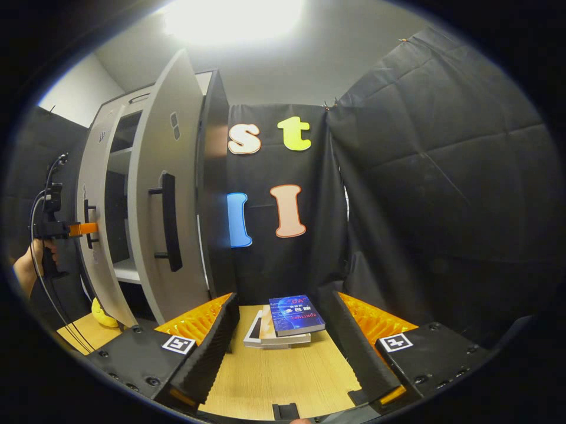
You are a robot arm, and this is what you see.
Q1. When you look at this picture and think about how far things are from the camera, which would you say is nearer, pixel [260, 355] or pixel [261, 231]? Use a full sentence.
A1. Of pixel [261, 231] and pixel [260, 355], the one nearer the lens is pixel [260, 355].

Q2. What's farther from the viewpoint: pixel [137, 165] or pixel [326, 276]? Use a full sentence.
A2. Given pixel [137, 165] and pixel [326, 276], the farther one from the lens is pixel [326, 276].

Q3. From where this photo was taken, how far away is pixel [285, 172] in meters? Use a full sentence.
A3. Seen from the camera, pixel [285, 172] lies at a depth of 1.052m.

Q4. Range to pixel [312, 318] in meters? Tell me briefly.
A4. The depth of pixel [312, 318] is 0.576m.

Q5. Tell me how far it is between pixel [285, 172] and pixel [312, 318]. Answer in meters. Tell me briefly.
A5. From pixel [285, 172] to pixel [312, 318] it is 0.840m.

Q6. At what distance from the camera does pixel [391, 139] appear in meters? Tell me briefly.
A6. By my estimate, pixel [391, 139] is 0.583m from the camera.

